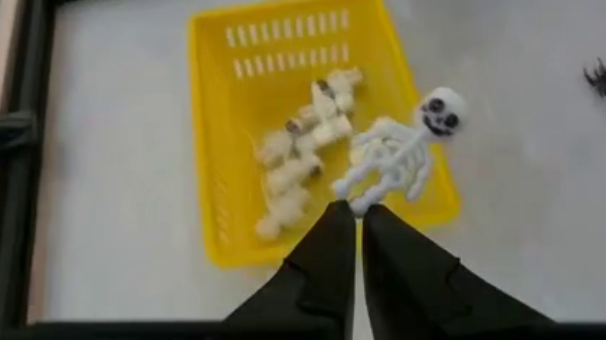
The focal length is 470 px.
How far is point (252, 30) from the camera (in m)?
0.283
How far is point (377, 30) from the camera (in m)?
0.274
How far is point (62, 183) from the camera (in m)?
0.282
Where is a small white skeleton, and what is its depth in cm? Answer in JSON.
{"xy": [390, 146], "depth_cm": 11.3}
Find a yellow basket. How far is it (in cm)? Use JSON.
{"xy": [269, 45], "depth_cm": 29.5}
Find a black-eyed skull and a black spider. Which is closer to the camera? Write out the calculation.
Black-eyed skull: pixel (442, 110), depth ≈ 10.4 cm
Black spider: pixel (605, 81), depth ≈ 30.8 cm
Compare the depths: 10.4 < 30.8
Closer to the camera: black-eyed skull
